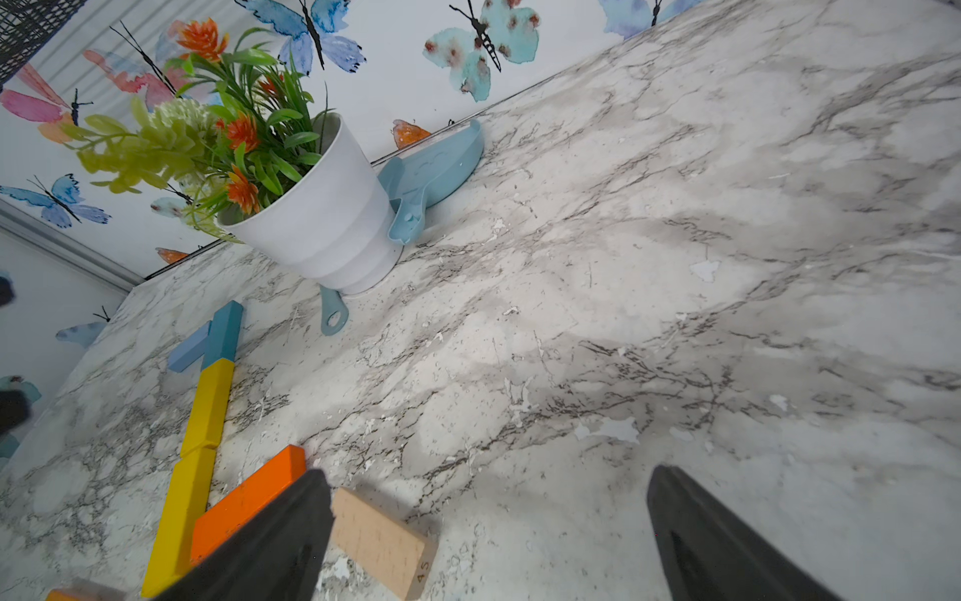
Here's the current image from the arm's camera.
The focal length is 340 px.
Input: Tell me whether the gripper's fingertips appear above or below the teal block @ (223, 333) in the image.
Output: In the image, the gripper's fingertips are below the teal block @ (223, 333).
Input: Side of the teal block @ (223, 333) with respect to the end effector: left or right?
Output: For the teal block @ (223, 333), it's left.
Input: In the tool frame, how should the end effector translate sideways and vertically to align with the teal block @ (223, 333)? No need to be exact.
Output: Move 30 centimetres left and 12 centimetres down.
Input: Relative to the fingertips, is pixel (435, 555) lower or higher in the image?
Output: Pixel (435, 555) is lower in the image.
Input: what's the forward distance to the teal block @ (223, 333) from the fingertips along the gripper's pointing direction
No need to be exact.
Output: About 26 centimetres, forward only.
